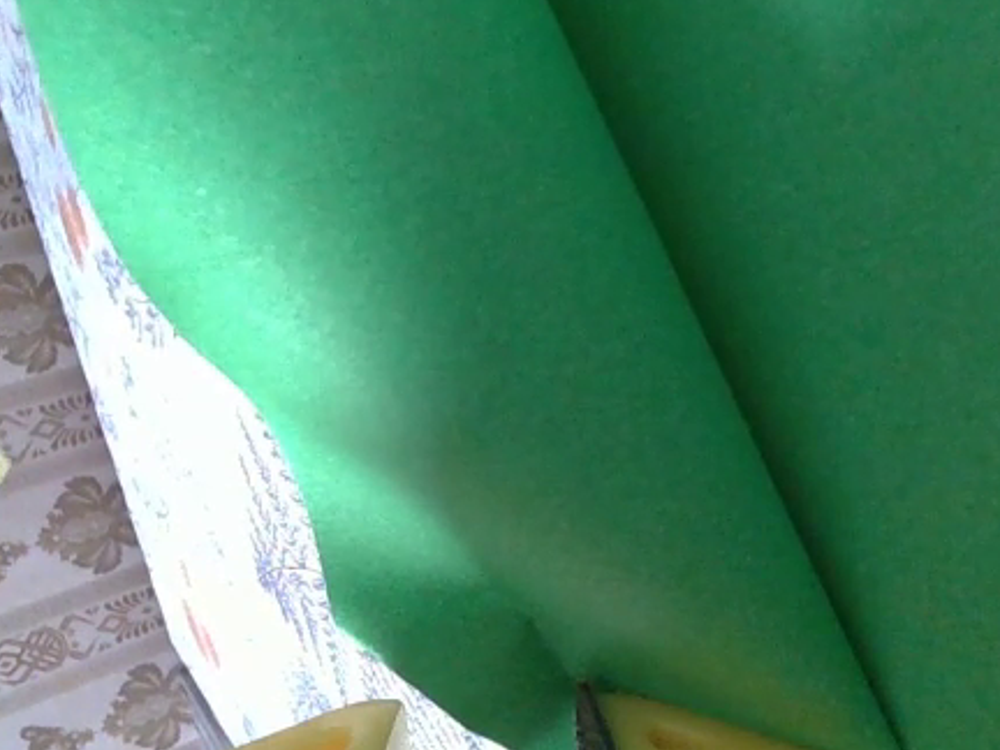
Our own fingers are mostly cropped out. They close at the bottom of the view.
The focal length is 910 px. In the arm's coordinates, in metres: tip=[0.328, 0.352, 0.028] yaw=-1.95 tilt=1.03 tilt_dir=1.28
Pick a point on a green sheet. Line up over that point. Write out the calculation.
Green sheet: at (670, 255)
Where the gripper would land: (510, 732)
Error right in the picture ~ 0.002 m
Error up in the picture ~ 0.049 m
Picture right, in the arm's axes = (cos(yaw), sin(yaw)) = (cos(-1.95), sin(-1.95)) = (-0.370, -0.929)
Picture up, in the arm's axes = (-sin(yaw), cos(yaw)) = (0.929, -0.370)
Move = error right * picture right + error up * picture up = 0.002 * (-0.370, -0.929) + 0.049 * (0.929, -0.370) = (0.045, -0.020) m
New position = tip + move = (0.328, 0.352) + (0.045, -0.020) = (0.373, 0.332) m
Length of the move = sqrt(0.045**2 + (-0.020)**2) = 0.049 m
Lined up before the move (within 0.02 m)? 0.049 >= 0.02, so no
